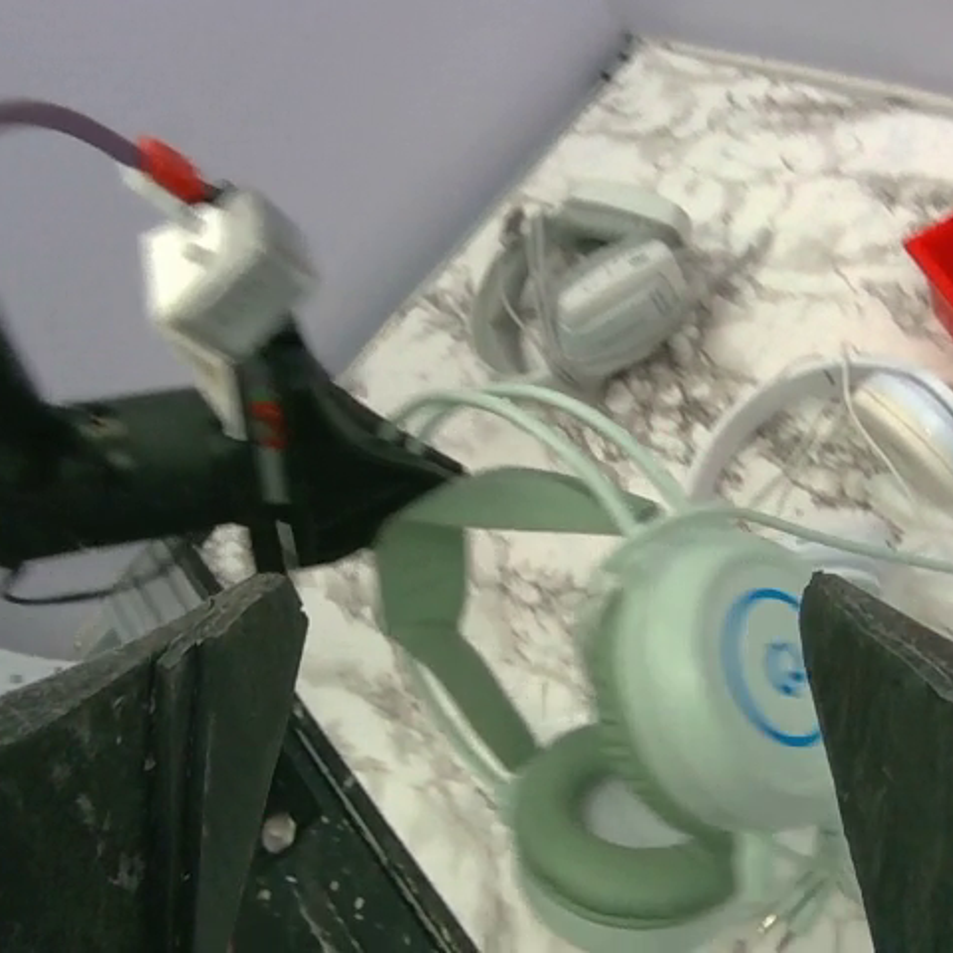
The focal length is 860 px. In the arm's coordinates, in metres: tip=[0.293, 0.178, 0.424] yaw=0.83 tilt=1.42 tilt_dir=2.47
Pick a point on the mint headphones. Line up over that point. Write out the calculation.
Mint headphones: at (699, 739)
Where the gripper would land: (746, 748)
Gap right in the picture ≈ -0.011 m
Gap up in the picture ≈ 0.002 m
Picture right, in the arm's axes = (cos(yaw), sin(yaw)) = (cos(0.83), sin(0.83)) = (0.675, 0.738)
Picture up, in the arm's axes = (-sin(yaw), cos(yaw)) = (-0.738, 0.675)
Move = gap right · picture right + gap up · picture up = -0.011 · (0.675, 0.738) + 0.002 · (-0.738, 0.675) = (-0.009, -0.007) m
Goal = tip + move = (0.293, 0.178) + (-0.009, -0.007) = (0.284, 0.171) m
Length of the move = √((-0.009)² + (-0.007)²) = 0.011 m
Lined up before the move (within 0.02 m)? 0.011 < 0.02, so yes
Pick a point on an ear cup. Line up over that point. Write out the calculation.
Ear cup: at (928, 435)
Where the gripper would land: (746, 748)
Gap right in the picture ≈ 0.071 m
Gap up in the picture ≈ 0.219 m
Picture right, in the arm's axes = (cos(yaw), sin(yaw)) = (cos(0.83), sin(0.83)) = (0.675, 0.738)
Picture up, in the arm's axes = (-sin(yaw), cos(yaw)) = (-0.738, 0.675)
Move = gap right · picture right + gap up · picture up = 0.071 · (0.675, 0.738) + 0.219 · (-0.738, 0.675) = (-0.114, 0.200) m
Goal = tip + move = (0.293, 0.178) + (-0.114, 0.200) = (0.179, 0.378) m
Length of the move = √((-0.114)² + 0.200²) = 0.230 m
Lined up before the move (within 0.02 m)? 0.230 ≥ 0.02, so no
